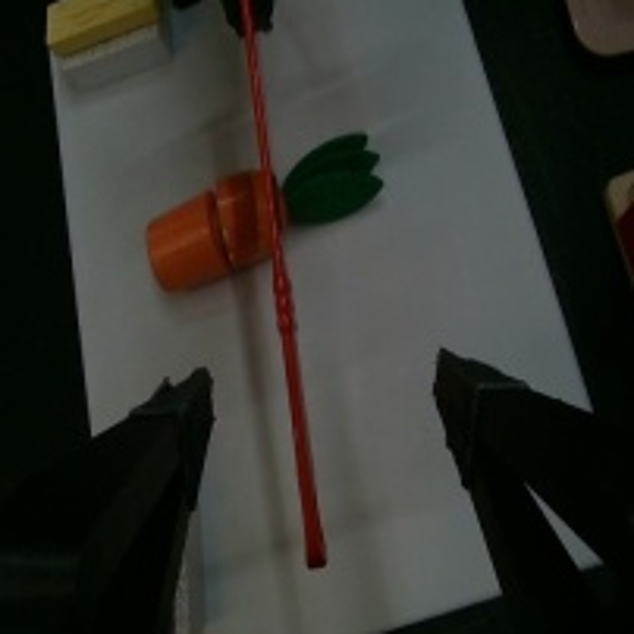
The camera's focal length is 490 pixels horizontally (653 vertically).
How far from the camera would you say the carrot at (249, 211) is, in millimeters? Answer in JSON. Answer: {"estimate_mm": 263}
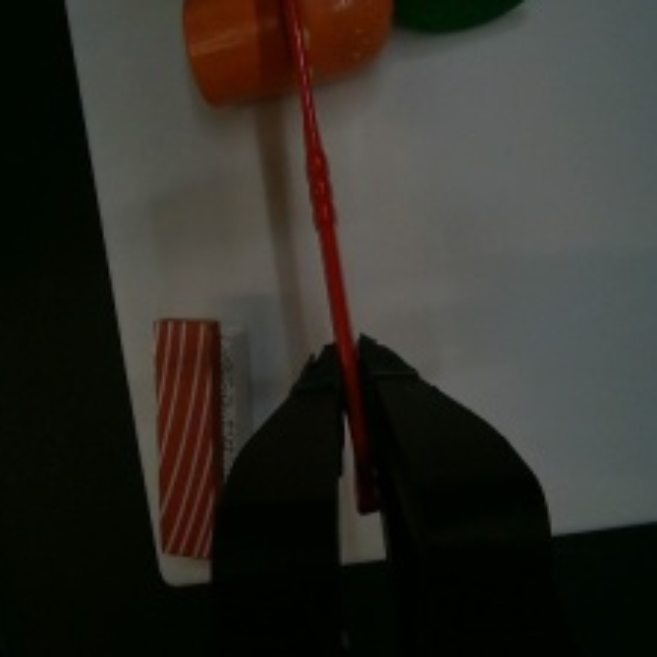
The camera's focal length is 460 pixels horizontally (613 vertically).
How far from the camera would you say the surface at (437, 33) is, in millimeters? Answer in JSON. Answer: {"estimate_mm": 189}
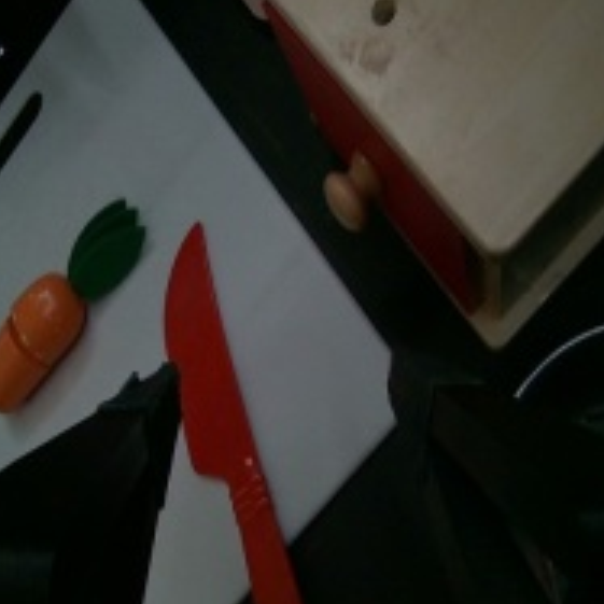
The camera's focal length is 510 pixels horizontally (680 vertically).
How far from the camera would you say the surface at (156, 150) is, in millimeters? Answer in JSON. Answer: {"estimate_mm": 335}
